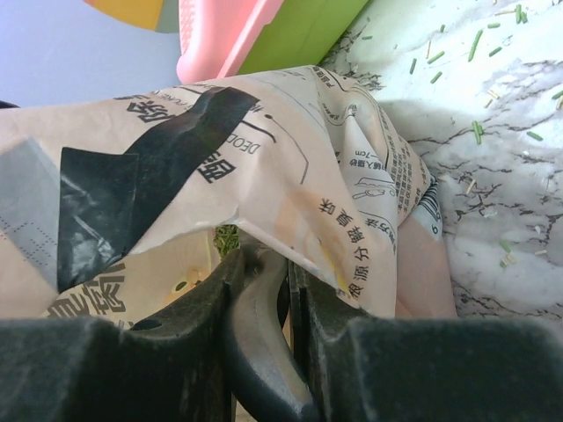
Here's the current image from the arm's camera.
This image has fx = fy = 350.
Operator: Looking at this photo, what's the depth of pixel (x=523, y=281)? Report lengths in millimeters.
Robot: The depth is 152 millimeters.
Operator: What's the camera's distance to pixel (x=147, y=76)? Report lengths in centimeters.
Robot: Approximately 68.7 centimeters.
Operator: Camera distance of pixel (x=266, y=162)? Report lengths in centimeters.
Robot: 10.4 centimeters, roughly.
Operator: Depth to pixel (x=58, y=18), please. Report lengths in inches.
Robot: About 23.5 inches.
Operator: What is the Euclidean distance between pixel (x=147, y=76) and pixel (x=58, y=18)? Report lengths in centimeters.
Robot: Approximately 16.5 centimeters.
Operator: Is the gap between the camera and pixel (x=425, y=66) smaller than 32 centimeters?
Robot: Yep
